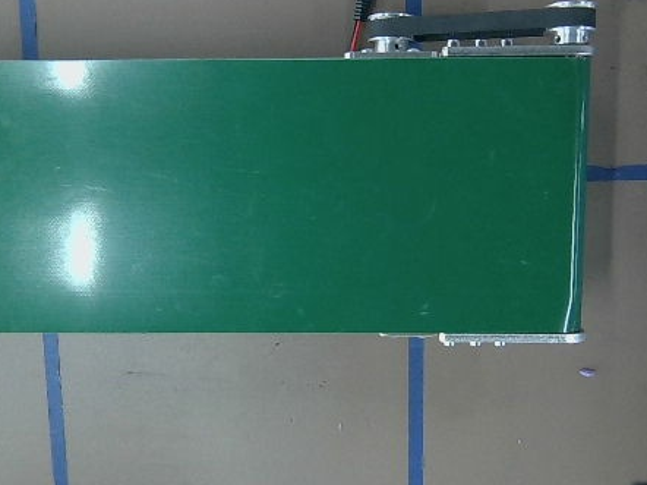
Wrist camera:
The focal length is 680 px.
How much further from the camera does pixel column 451, row 399 appear to be than pixel column 300, row 257, in millimetres? Roughly is fine. Approx. 69 mm.
What's the distance to the belt at column 240, row 191 from the camera position, in millimetres? Roughly is fine. Approx. 379 mm.
quick check: pixel column 347, row 424 or pixel column 275, row 324 closer to cam? Pixel column 275, row 324.
Roughly how far is pixel column 420, row 163 from the belt at column 240, row 191 in the actual scene, in millimetres? Roughly is fine. Approx. 100 mm.
Tell me the distance between pixel column 347, row 424 and pixel column 275, row 324. Give it in millimetres. Roughly is fine. Approx. 113 mm.
Estimate the camera's range to pixel column 420, row 163. Give it in millimetres. Roughly is fine. Approx. 367 mm.
Estimate, in the real 3D scene, the distance from pixel column 141, row 21 to pixel column 451, row 399. Give it in millimetres. Roughly is fine. Approx. 315 mm.
